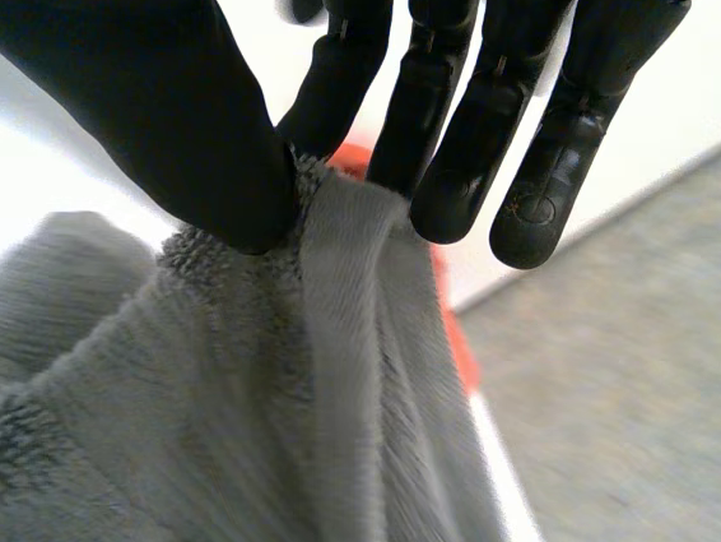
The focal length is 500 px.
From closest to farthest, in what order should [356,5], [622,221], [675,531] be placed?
[356,5] < [675,531] < [622,221]

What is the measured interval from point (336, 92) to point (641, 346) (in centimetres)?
62.7

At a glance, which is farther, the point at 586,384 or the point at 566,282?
the point at 566,282

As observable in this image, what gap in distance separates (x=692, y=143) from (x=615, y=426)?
0.46m

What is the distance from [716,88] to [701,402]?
17.65 inches

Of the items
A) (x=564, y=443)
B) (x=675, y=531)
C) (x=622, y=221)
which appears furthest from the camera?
(x=622, y=221)

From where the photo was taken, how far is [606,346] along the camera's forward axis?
0.66m

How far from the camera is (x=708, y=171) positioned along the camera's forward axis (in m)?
0.71

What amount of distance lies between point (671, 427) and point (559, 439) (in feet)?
0.42

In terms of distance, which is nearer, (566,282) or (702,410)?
(702,410)

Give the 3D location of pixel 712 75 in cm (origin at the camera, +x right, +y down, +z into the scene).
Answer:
(49.4, -27.3, 67.8)

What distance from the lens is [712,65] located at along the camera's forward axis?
668 millimetres

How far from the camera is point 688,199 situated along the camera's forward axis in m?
0.70

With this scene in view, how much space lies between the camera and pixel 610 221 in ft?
2.54

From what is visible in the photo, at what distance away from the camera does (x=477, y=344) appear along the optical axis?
808 mm

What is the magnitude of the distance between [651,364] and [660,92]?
0.38 m

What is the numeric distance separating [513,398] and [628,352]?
6.44 inches

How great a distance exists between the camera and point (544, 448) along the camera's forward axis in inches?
25.23

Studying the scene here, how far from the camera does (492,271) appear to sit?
2.780ft

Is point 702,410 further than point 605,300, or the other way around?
point 605,300

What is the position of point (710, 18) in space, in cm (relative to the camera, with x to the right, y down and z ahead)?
(45.3, -32.7, 62.5)

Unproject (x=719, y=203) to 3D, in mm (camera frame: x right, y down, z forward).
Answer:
(492, -93, 670)

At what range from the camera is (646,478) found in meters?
0.55
